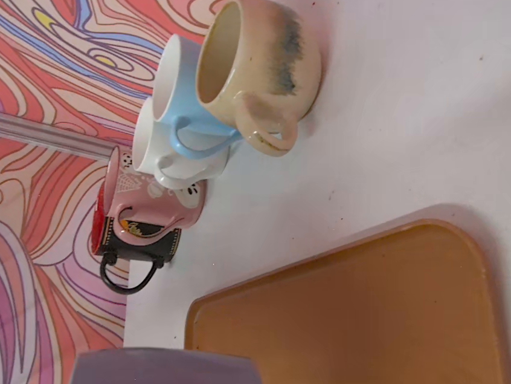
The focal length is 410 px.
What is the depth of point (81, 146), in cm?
91.6
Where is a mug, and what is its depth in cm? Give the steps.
Pixel: (260, 63)
Opposite edges: (233, 125), (288, 8)
Apparent span = √((288 - 233)² + (125 - 8)²) = 129 px
Actual span ≈ 9.9 cm
Distance from the camera = focal length · actual span / apparent span = 410 · 9.9 / 129 = 31.5 cm
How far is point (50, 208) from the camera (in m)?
0.867
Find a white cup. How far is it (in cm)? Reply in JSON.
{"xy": [175, 171], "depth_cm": 46.5}
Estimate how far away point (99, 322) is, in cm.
86.6
